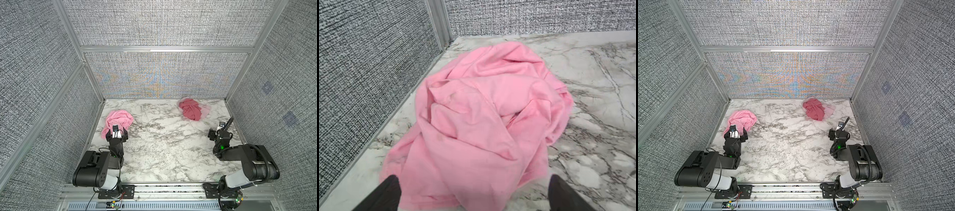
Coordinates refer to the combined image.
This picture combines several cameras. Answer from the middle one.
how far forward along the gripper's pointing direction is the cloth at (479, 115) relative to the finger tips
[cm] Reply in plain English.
The along-axis distance from the fingertips to the cloth at (479, 115) works out to 9.0 cm.
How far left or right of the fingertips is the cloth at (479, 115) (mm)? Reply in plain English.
The left/right displacement of the cloth at (479, 115) relative to the tool tip is 11 mm right.
